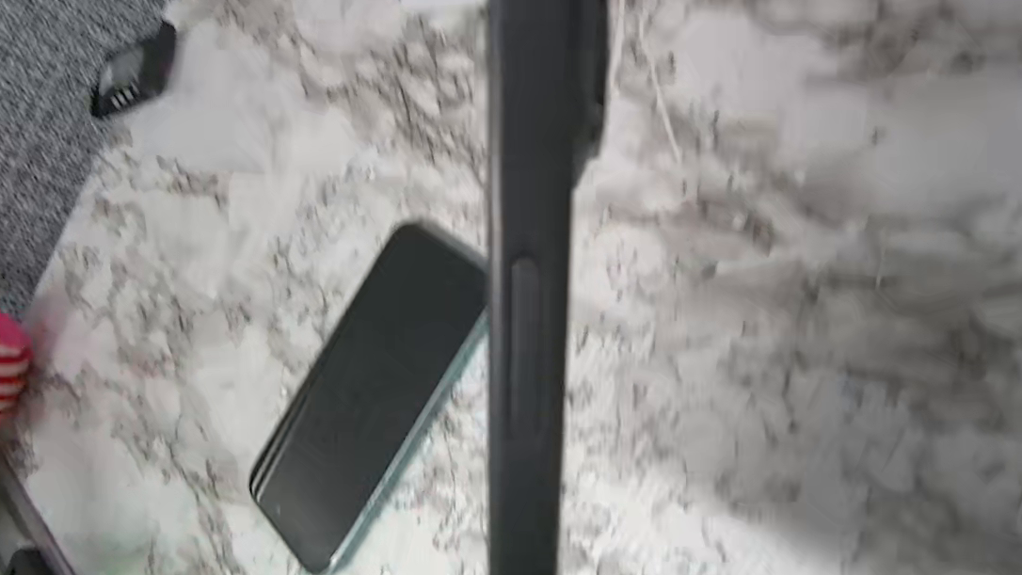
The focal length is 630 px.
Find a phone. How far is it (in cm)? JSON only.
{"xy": [375, 387], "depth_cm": 28.1}
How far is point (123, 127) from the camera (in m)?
0.48
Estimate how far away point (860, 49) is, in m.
0.22
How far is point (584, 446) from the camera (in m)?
0.24
